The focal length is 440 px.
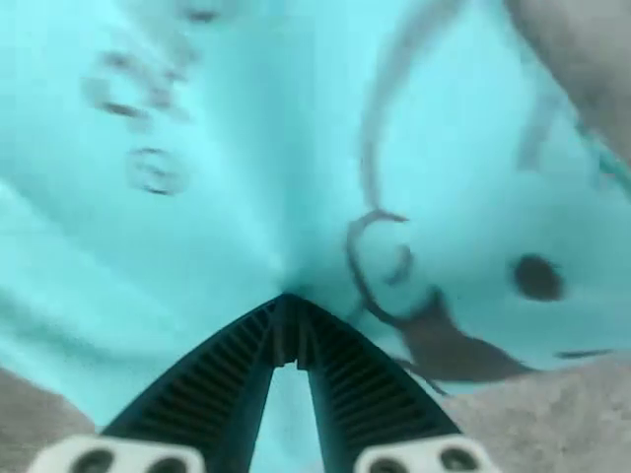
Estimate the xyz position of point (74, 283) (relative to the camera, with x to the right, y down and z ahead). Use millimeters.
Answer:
(-77, 14, 138)

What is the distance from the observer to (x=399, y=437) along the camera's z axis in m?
0.082

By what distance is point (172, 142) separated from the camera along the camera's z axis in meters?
0.116

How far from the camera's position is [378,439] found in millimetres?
81

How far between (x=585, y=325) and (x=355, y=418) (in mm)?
83

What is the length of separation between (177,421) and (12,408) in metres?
0.135

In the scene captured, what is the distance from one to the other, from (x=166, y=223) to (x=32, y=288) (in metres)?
0.050

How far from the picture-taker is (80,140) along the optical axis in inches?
4.59

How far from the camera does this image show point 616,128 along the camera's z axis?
0.103 meters

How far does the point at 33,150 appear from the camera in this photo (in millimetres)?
118

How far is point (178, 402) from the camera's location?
0.088 metres

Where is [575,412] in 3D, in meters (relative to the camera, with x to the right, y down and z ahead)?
(0.086, 0.060, 0.153)

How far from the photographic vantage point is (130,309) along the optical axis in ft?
0.467

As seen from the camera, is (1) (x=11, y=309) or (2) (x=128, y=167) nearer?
(2) (x=128, y=167)

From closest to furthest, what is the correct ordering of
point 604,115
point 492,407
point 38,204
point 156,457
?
point 156,457 < point 604,115 < point 38,204 < point 492,407

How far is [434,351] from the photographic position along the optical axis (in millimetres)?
141

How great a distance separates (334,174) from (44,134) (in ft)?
0.249

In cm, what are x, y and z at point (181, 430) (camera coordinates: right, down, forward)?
(-2.6, 3.6, 8.2)

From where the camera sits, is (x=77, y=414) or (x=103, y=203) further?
(x=77, y=414)

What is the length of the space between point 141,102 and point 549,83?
0.097 m

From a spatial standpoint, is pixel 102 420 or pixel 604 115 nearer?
pixel 604 115

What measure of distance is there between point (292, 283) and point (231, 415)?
0.052 meters

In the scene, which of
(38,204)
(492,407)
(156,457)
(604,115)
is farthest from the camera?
(492,407)
